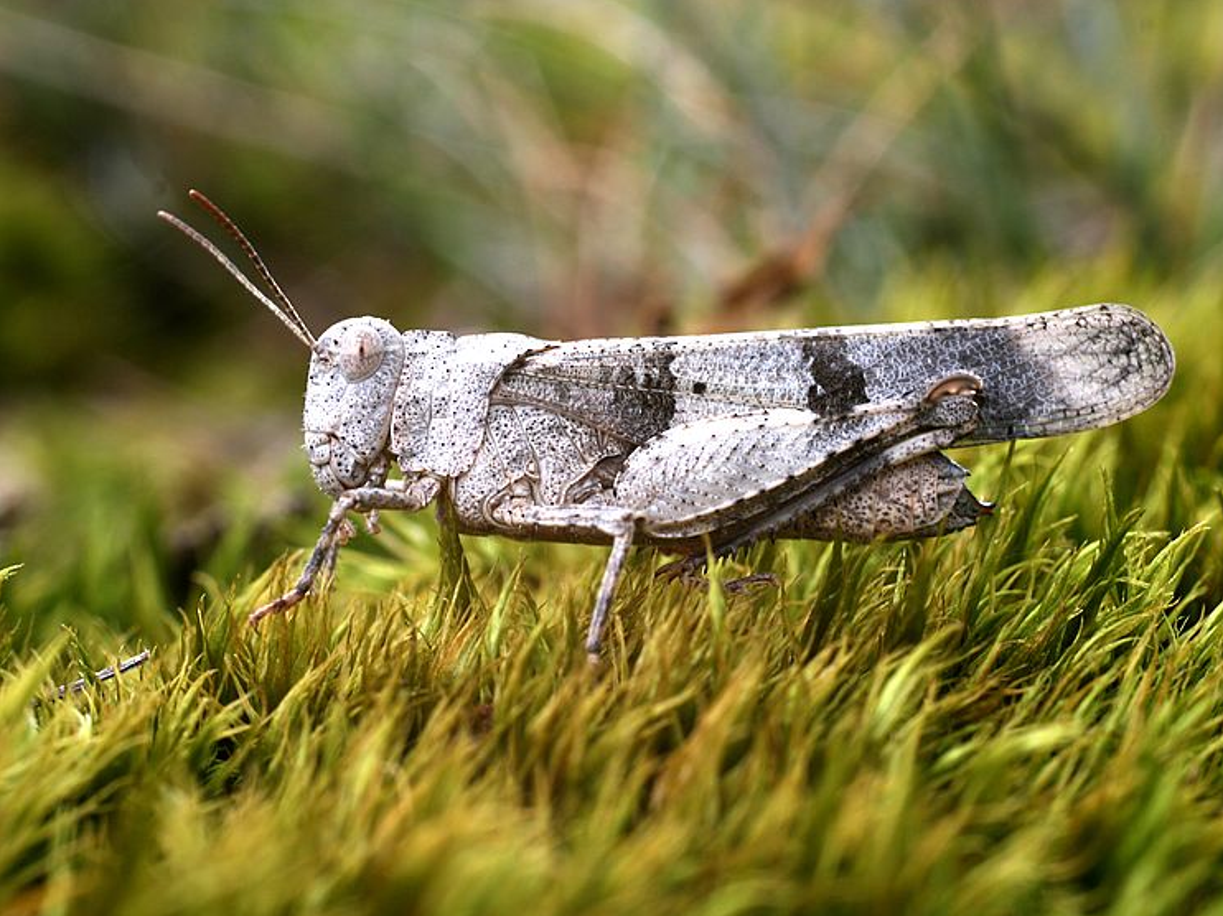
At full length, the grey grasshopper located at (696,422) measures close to 2.5 cm.
